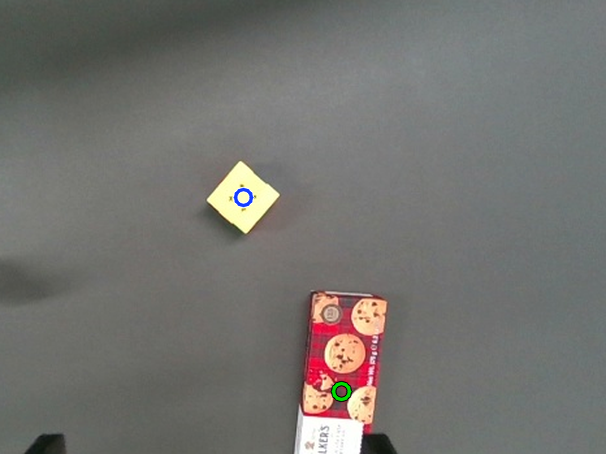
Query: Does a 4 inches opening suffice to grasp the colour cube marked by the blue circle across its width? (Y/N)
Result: Y
